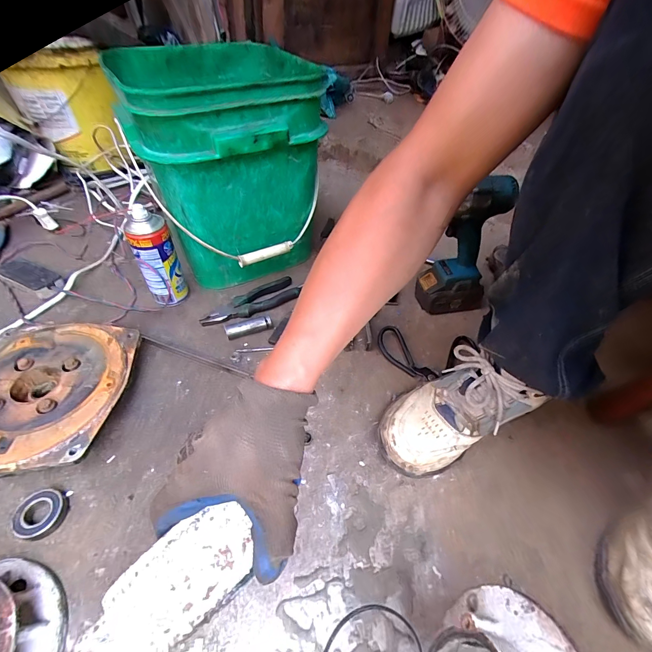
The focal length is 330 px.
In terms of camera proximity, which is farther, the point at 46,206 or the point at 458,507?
the point at 46,206

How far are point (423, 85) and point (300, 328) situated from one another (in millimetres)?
1594

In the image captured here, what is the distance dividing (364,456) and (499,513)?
17.9 cm

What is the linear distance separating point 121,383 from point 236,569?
350mm

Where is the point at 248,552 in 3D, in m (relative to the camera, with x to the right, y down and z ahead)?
(-0.051, 0.149, 0.218)

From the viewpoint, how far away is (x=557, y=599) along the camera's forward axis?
0.363m

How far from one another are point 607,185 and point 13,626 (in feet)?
1.855

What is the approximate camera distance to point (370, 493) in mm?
428

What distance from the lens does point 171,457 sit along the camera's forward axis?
45.0 centimetres

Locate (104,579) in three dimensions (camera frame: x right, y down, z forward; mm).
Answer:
(-239, 274, 358)

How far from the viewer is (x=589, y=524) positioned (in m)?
0.423

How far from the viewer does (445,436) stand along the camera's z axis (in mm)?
419

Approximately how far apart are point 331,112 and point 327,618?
4.526 ft

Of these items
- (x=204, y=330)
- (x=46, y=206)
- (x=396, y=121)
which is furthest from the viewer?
(x=396, y=121)

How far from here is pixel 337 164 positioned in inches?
43.15

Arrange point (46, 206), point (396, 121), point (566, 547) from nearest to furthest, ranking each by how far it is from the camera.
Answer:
1. point (566, 547)
2. point (46, 206)
3. point (396, 121)

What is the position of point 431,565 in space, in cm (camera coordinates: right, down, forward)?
(12.0, 27.4, 38.1)

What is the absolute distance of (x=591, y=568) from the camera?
1.275 ft

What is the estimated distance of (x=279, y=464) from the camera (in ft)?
0.725

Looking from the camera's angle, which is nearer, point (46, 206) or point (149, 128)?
point (149, 128)

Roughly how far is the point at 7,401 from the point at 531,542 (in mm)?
691

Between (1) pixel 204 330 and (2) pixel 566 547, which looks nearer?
(2) pixel 566 547

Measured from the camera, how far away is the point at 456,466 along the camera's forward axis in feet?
1.488
